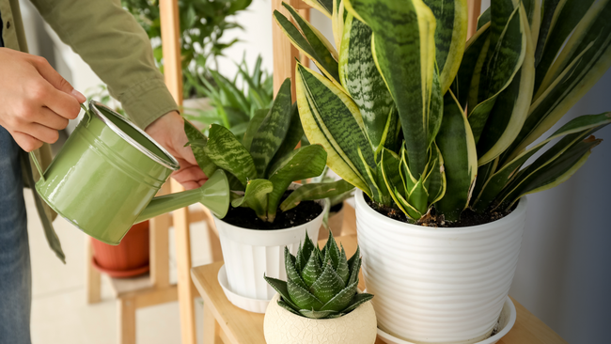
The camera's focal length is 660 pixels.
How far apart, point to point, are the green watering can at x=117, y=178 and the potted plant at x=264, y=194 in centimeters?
17.1 centimetres

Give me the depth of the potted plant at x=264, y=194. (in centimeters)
77.5 centimetres

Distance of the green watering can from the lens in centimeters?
70.4 centimetres

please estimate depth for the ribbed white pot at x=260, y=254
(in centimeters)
79.8 centimetres

